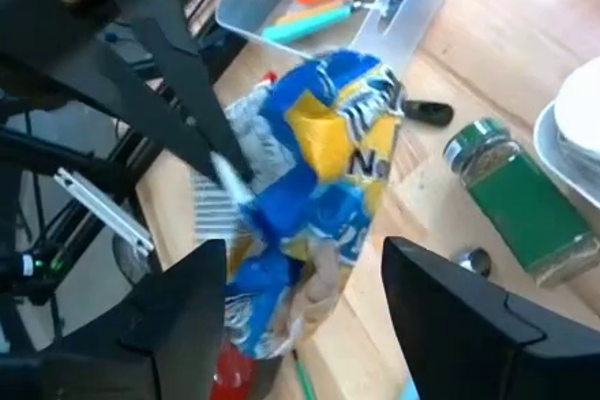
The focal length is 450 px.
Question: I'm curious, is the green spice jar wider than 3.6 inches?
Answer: nope

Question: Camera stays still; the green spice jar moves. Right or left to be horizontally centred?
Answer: left

